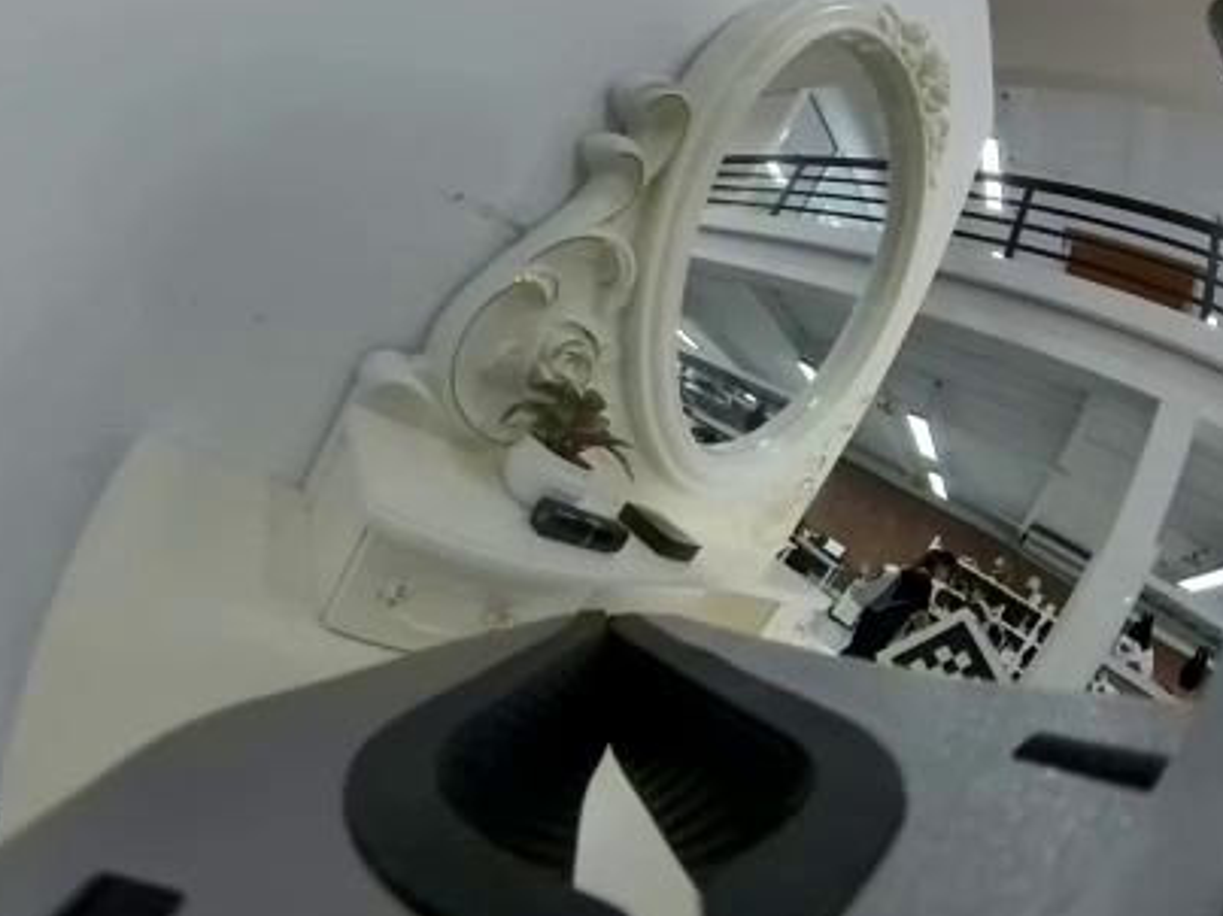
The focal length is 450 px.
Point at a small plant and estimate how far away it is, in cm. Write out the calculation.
Pixel: (565, 417)
Endpoints: (526, 398), (624, 447)
Size in pixels = √((624 − 526)² + (447 − 398)²) = 110 px
Real size ≈ 7.7 cm
Depth = focal length × real size / size in pixels = 450 × 7.7 / 110 = 31.5 cm
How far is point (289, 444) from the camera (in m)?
0.295
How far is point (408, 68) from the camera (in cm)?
24.7
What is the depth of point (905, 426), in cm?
395.8
